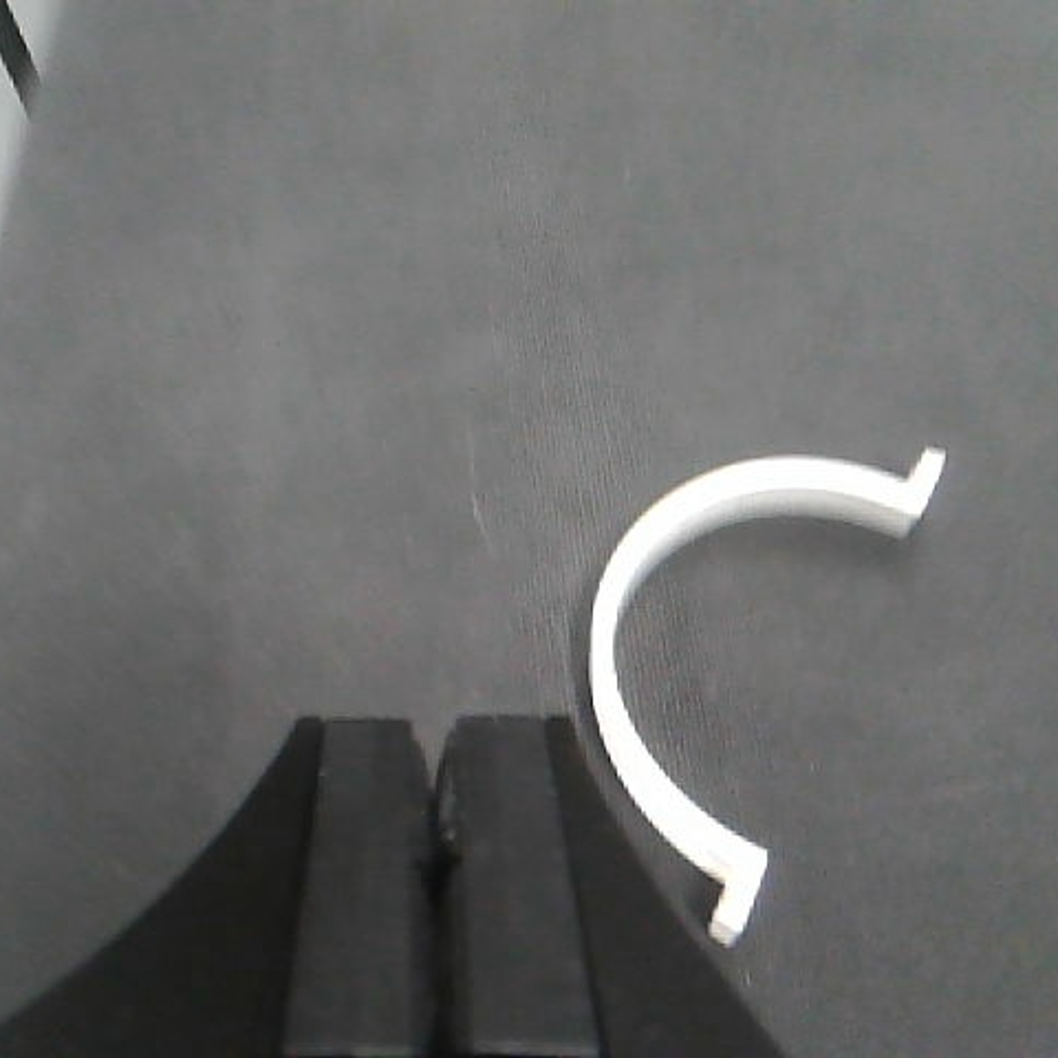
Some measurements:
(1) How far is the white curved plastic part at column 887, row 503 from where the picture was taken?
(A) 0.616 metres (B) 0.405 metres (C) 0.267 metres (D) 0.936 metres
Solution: (B) 0.405 metres
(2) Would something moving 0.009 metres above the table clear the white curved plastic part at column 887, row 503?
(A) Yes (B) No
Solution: (B) No
